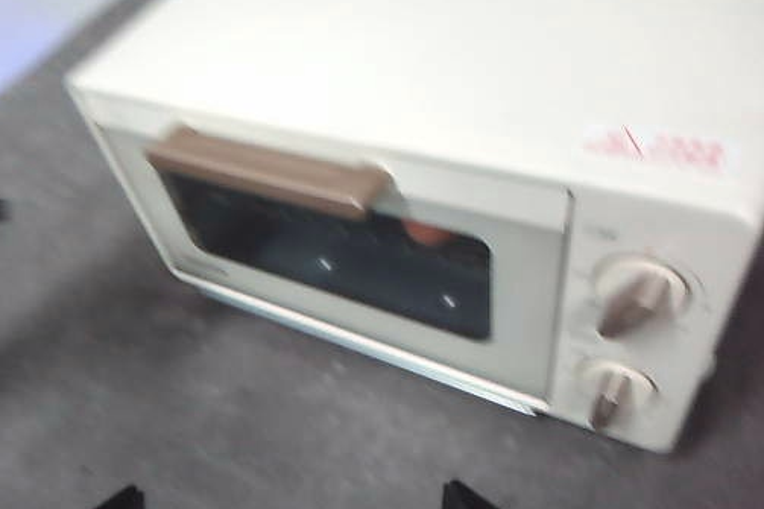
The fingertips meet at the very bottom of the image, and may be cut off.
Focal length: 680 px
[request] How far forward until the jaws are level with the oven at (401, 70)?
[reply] about 242 millimeters
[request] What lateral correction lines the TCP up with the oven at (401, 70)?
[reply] right by 51 millimeters
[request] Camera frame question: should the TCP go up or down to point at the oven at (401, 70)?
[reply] up
